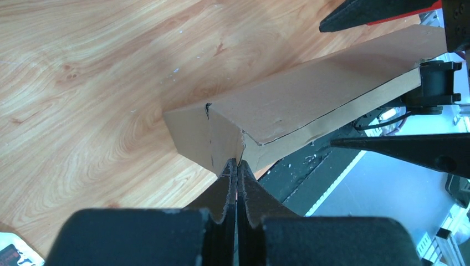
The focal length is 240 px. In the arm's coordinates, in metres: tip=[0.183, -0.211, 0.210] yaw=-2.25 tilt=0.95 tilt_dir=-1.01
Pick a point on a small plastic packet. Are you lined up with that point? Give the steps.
Small plastic packet: pixel (18, 254)
Spot straight below the gripper: (212, 156)
Gap right in the picture ≈ -0.170 m
Gap up in the picture ≈ -0.118 m
Picture right, in the arm's axes = (cos(yaw), sin(yaw)) = (cos(-2.25), sin(-2.25)) = (-0.628, -0.778)
Picture up, in the arm's axes = (-sin(yaw), cos(yaw)) = (0.778, -0.628)
Move = gap right × picture right + gap up × picture up = -0.170 × (-0.628, -0.778) + (-0.118) × (0.778, -0.628) = (0.015, 0.206) m
Target = tip + move = (0.183, -0.211) + (0.015, 0.206) = (0.198, -0.005) m
Distance to move = √(0.015² + 0.206²) = 0.207 m
Lined up (within 0.02 m)? 0.207 ≥ 0.02, so no
